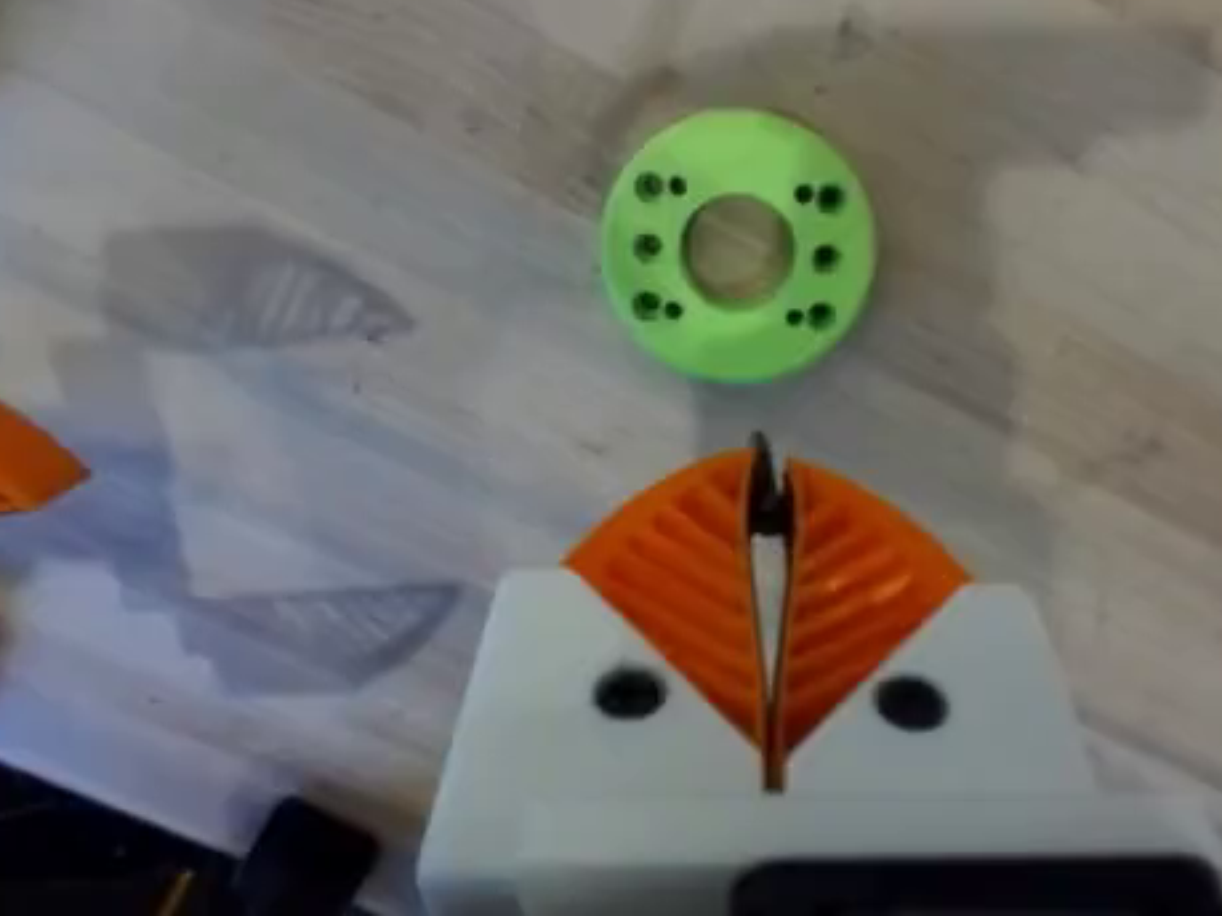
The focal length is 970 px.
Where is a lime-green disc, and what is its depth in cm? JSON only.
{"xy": [733, 153], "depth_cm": 30.8}
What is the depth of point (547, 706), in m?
0.115
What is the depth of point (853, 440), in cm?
35.7
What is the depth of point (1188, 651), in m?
0.383
